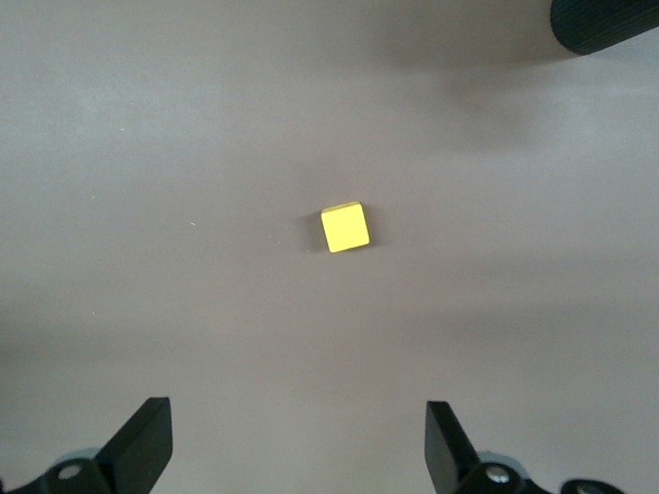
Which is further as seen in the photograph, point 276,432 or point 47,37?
point 276,432

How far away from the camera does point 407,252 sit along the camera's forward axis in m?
0.578

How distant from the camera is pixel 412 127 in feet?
1.794

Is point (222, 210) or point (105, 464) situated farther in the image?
point (222, 210)

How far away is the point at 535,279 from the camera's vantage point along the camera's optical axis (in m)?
0.585

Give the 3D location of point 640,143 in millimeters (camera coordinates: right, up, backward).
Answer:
(399, 132, -551)

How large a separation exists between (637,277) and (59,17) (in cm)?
81.2

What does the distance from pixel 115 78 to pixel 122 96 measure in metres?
0.022

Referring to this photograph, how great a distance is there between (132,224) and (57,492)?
20.35 inches

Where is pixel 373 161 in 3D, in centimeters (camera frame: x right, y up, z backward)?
(5.7, 10.8, -55.5)

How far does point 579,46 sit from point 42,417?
869 millimetres

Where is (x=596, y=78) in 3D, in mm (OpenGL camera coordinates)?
(333, 209, -536)

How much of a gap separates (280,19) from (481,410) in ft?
1.939

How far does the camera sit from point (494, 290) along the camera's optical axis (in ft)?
1.928

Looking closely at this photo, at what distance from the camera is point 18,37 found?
527 mm

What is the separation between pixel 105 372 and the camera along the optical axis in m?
0.610

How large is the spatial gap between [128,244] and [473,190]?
459 millimetres

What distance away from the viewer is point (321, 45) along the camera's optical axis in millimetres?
529

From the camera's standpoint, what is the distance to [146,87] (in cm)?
53.8

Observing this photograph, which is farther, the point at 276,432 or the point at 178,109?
the point at 276,432

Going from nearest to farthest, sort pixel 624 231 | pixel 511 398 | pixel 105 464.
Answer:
pixel 105 464 → pixel 624 231 → pixel 511 398

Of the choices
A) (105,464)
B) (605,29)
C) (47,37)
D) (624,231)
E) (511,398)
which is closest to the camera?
(105,464)

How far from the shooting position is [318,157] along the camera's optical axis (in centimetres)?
55.4
